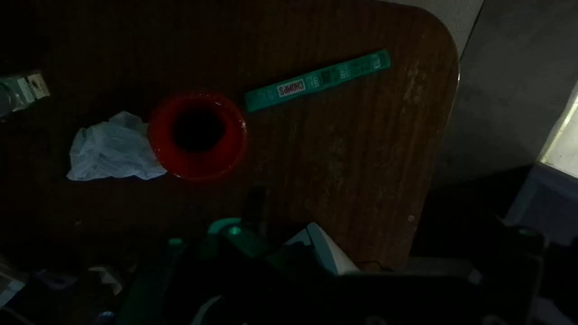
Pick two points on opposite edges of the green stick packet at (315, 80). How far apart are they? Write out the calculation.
Real span: about 25.9 cm
Opposite edges: (245, 103), (390, 57)
Span in the image = sqrt((390 - 245)^2 + (103 - 57)^2) = 152 px
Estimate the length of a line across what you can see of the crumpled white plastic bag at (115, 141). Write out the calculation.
Real span: about 10.5 cm
Opposite edges: (115, 115), (116, 178)
Span in the image = sqrt((116 - 115)^2 + (178 - 115)^2) = 63 px
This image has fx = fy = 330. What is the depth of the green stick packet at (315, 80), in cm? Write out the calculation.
Distance = focal length * real span / span in the image = 330 * 25.9 / 152 = 56.2 cm
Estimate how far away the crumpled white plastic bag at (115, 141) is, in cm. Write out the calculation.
Distance = focal length * real span / span in the image = 330 * 10.5 / 63 = 55.0 cm
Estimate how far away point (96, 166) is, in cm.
52.8
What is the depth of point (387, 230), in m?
0.738
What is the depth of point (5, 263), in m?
0.549
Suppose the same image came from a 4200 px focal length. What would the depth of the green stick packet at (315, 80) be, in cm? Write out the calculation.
Distance = focal length * real span / span in the image = 4200 * 25.9 / 152 = 715.7 cm
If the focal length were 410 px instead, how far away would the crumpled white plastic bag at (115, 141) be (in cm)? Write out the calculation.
Distance = focal length * real span / span in the image = 410 * 10.5 / 63 = 68.3 cm
